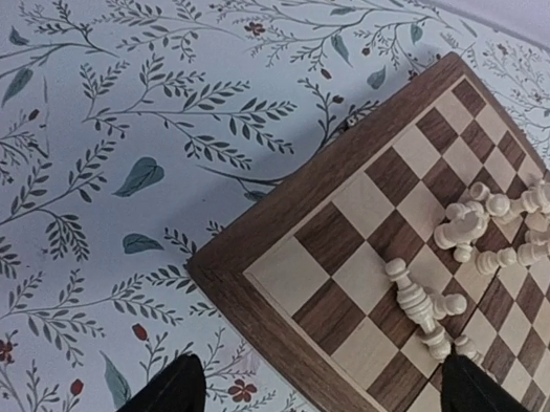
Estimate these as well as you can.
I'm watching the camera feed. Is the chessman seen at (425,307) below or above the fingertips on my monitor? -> The chessman seen at (425,307) appears above the fingertips in the picture.
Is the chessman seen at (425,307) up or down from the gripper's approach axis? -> It's down.
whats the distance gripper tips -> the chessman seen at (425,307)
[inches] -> Approximately 4.2 in.
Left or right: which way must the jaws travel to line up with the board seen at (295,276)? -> Easy: left.
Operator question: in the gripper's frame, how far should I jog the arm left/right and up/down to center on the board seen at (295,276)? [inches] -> Shift 0.6 in left and 1.1 in down.
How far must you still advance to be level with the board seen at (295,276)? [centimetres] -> That'd be 8.2 cm.
